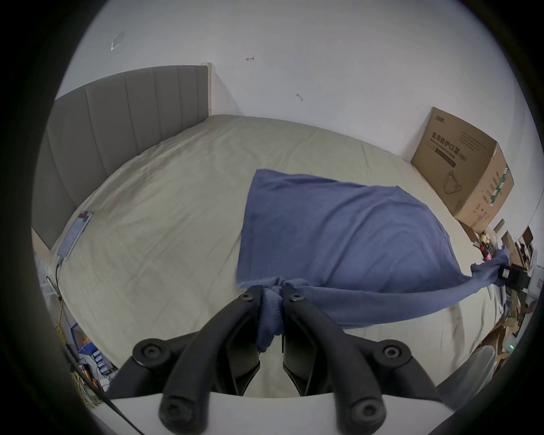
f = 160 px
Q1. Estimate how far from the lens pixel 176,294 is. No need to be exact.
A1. 18cm

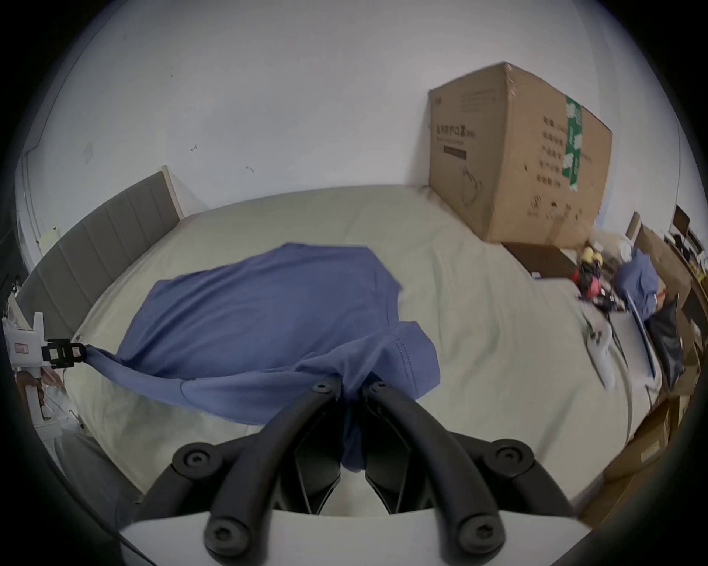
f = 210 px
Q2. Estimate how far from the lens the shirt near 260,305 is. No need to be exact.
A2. 37cm

